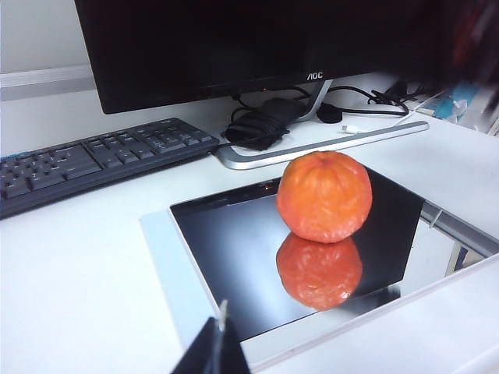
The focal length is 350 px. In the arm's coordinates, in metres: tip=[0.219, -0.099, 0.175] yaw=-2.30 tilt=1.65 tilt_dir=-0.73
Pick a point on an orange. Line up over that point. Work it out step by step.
Orange: at (324, 196)
Where the gripper would land: below the image
Error right in the image: about 0.057 m
Error up in the image: about 0.165 m
Image right, in the arm's axes = (cos(yaw), sin(yaw)) = (cos(-2.30), sin(-2.30)) = (-0.666, -0.746)
Image up, in the arm's axes = (-sin(yaw), cos(yaw)) = (0.746, -0.666)
Move = error right * image right + error up * image up = 0.057 * (-0.666, -0.746) + 0.165 * (0.746, -0.666) = (0.085, -0.152) m
Goal = tip + move = (0.219, -0.099) + (0.085, -0.152) = (0.304, -0.251) m
Length of the move = sqrt(0.085^2 + (-0.152)^2) = 0.174 m
Already lined up (within 0.02 m)? 0.174 >= 0.02, so no
